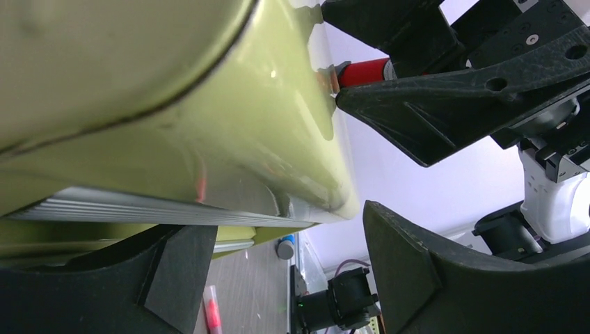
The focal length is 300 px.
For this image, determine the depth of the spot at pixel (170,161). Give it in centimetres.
6.8 centimetres
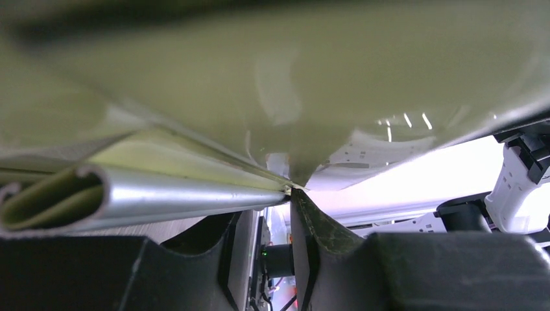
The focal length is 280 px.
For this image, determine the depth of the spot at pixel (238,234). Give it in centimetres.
9.6 centimetres
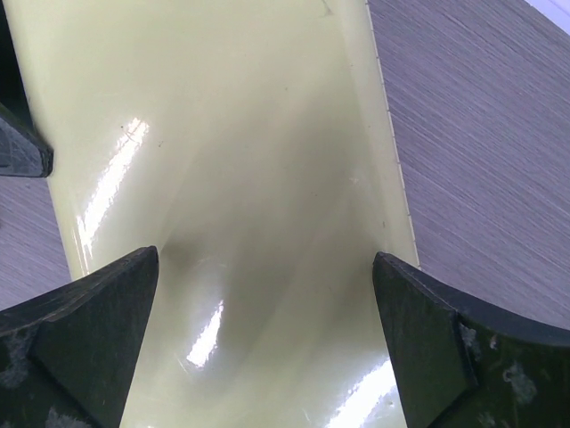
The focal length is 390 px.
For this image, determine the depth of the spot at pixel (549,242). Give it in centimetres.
39.3 centimetres
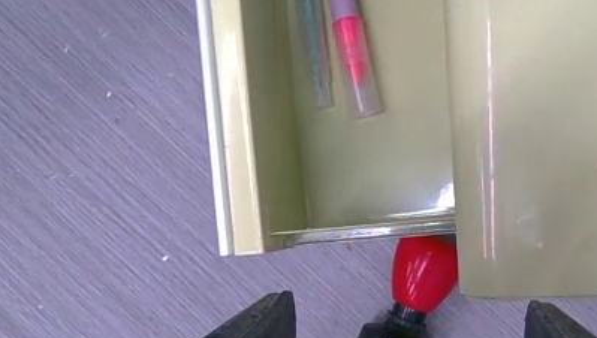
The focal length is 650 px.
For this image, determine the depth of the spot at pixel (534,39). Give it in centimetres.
15.6 centimetres
